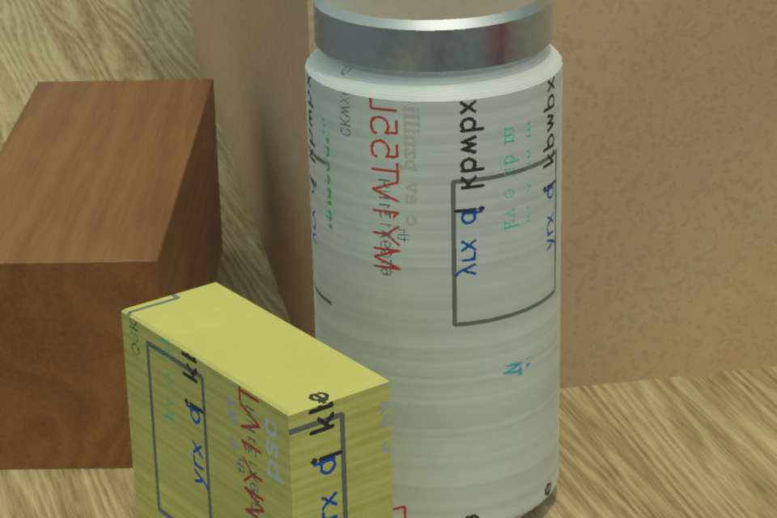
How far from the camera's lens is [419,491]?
0.586m

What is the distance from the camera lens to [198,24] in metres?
0.995

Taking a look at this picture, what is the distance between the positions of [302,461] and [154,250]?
15.1cm

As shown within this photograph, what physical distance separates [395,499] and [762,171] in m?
0.168

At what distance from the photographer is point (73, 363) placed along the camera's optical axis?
627 millimetres

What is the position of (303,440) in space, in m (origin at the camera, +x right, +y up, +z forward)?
(-0.019, -0.041, 0.485)

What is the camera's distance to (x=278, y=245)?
0.754 metres

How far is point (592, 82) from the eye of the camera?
647 millimetres

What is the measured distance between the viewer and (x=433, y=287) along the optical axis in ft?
1.844

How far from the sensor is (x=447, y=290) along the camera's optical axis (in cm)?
56.2

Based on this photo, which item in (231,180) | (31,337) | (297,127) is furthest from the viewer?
(231,180)

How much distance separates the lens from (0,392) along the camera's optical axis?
0.631 meters

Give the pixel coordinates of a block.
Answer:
(95, 253)

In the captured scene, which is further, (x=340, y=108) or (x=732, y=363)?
(x=732, y=363)

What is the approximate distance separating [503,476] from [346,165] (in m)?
0.099

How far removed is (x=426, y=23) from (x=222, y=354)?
0.100 m

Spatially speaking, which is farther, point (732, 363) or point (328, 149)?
point (732, 363)

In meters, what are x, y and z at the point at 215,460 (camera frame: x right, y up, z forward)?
(-0.042, -0.049, 0.514)
